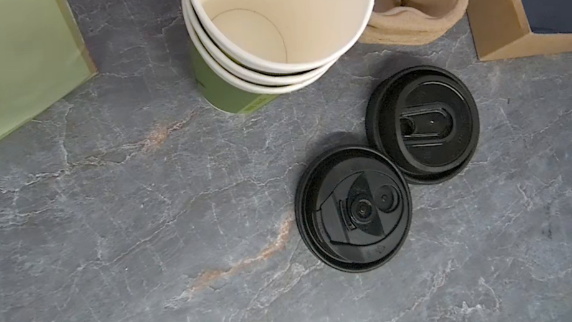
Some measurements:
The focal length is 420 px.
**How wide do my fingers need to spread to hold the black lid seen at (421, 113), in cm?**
8.7 centimetres

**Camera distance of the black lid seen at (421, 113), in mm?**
327 millimetres

